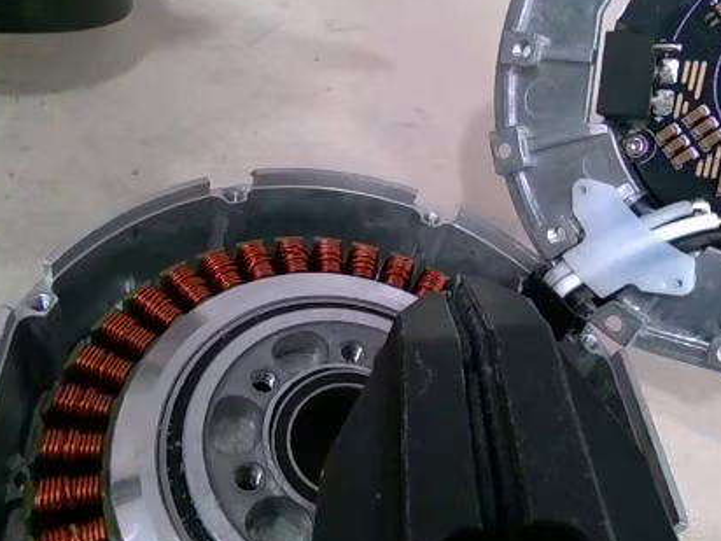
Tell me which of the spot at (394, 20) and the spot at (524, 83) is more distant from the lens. spot at (394, 20)
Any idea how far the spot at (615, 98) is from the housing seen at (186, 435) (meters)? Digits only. 0.081
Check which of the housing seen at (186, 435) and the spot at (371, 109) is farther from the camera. spot at (371, 109)
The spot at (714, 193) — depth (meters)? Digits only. 0.102
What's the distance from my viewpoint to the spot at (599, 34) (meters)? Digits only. 0.106
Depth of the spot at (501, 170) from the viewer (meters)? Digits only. 0.114
